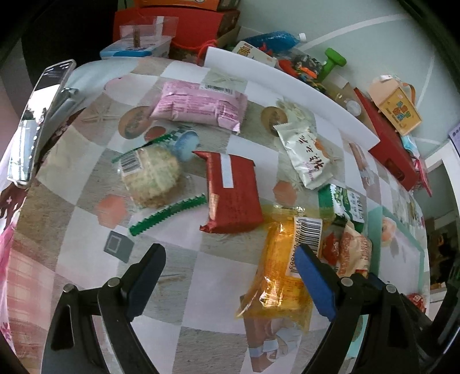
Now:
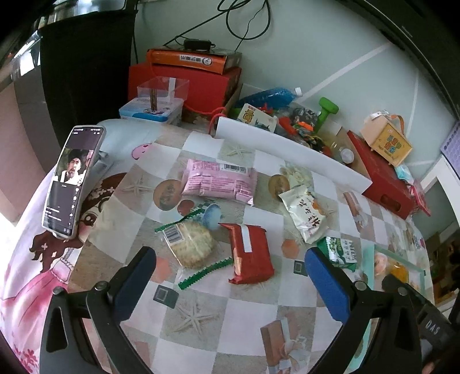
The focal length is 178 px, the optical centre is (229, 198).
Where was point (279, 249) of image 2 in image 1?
[270, 192]
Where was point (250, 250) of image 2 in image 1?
[231, 186]
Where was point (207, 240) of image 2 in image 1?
[172, 170]
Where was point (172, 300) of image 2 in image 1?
[125, 252]
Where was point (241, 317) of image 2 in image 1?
[215, 280]
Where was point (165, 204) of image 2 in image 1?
[131, 132]
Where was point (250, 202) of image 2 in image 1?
[236, 129]
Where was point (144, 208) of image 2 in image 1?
[106, 138]
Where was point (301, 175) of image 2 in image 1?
[301, 112]
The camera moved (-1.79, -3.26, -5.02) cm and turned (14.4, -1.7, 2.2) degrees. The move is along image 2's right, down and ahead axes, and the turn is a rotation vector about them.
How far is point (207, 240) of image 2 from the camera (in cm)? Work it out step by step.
Match in image 1: (172, 170)
Lens distortion: small
Without the rotation = (172, 170) rotated by (-14.4, 1.7, -2.2) degrees = (178, 217)
Parallax in x = 178 − 207 = -29 px
Pixels from centre = 178 − 229 = -51 px
Depth = (focal length × move right − pixels from centre × move ahead) / parallax = (178 × (-1.79) − (-51) × (-5.02)) / (-29) = (-318.62 − 256.02) / (-29) = -574.64 / (-29) = 19.8 cm
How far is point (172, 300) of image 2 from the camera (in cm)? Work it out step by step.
Match in image 1: (125, 252)
Lens distortion: too large to triangulate
Depth by eye ≈ 16.0 cm
